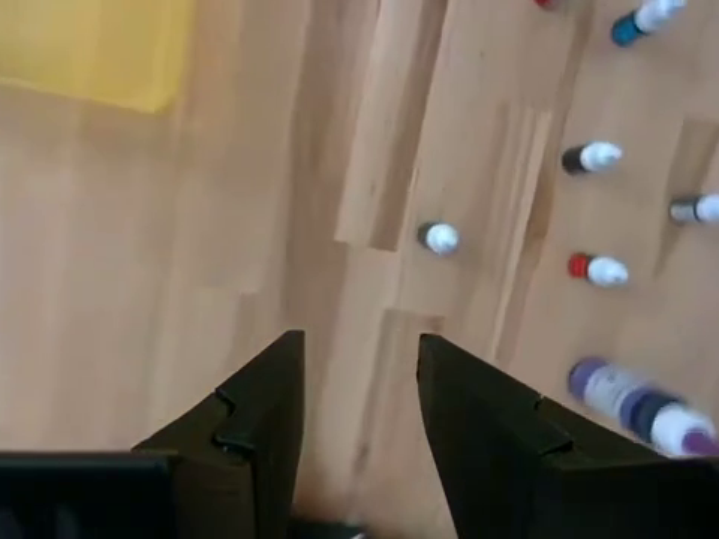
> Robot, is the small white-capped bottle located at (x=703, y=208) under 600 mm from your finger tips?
yep
